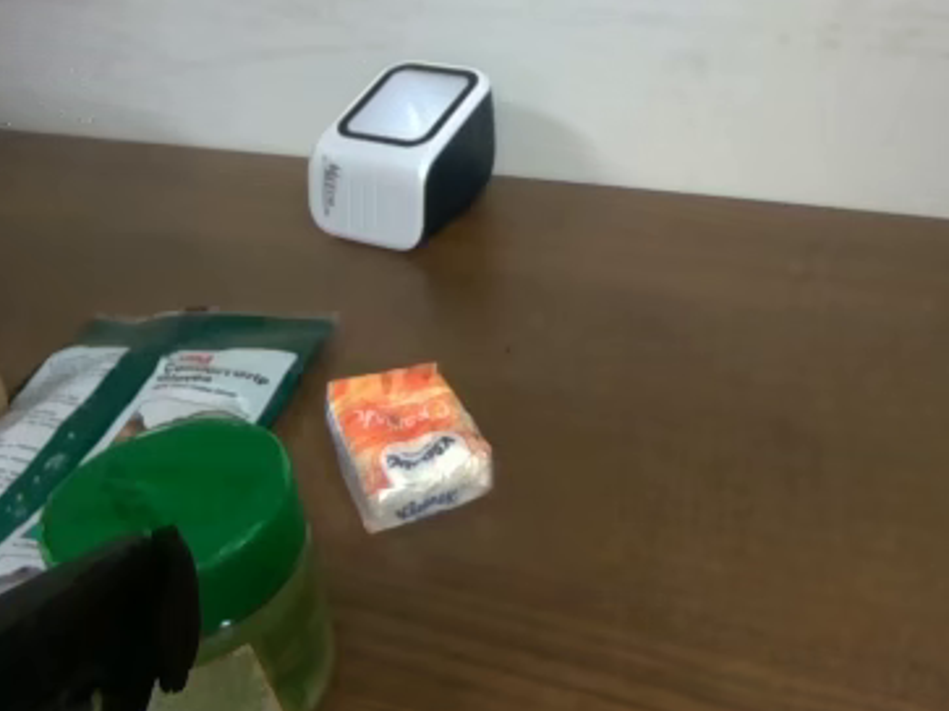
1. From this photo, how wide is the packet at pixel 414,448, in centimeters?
5.4 centimeters
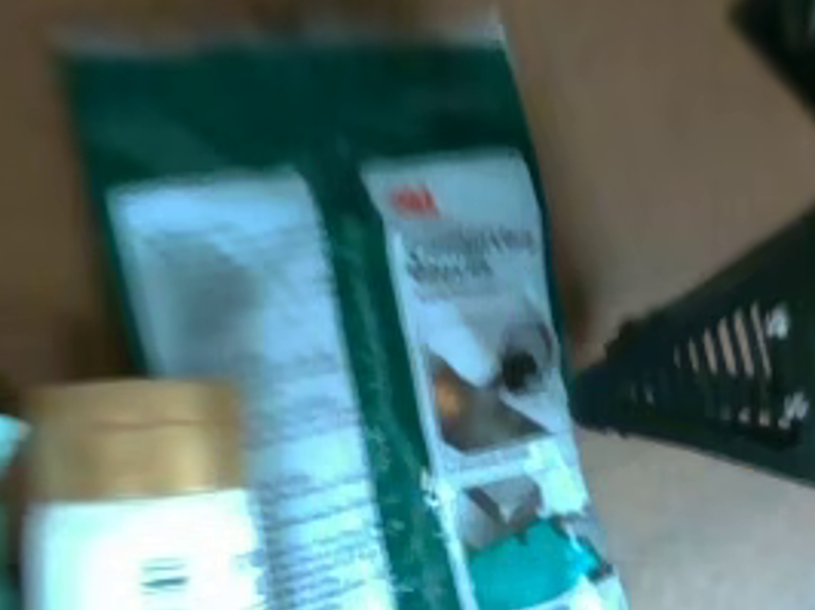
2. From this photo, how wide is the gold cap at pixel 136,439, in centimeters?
2.7 centimeters
